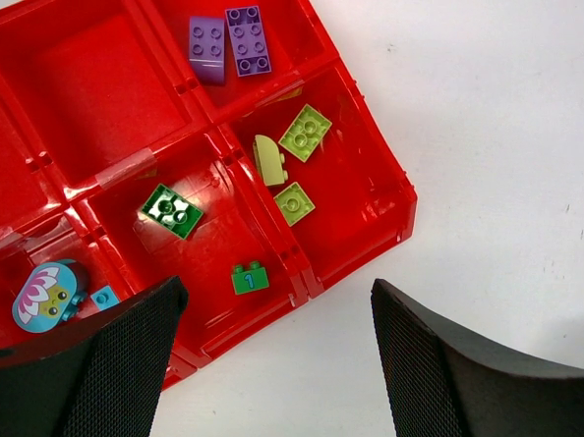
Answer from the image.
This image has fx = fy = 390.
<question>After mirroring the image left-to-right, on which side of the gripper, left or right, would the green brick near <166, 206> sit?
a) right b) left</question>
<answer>a) right</answer>
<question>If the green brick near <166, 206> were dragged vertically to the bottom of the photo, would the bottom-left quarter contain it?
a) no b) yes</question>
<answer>b) yes</answer>
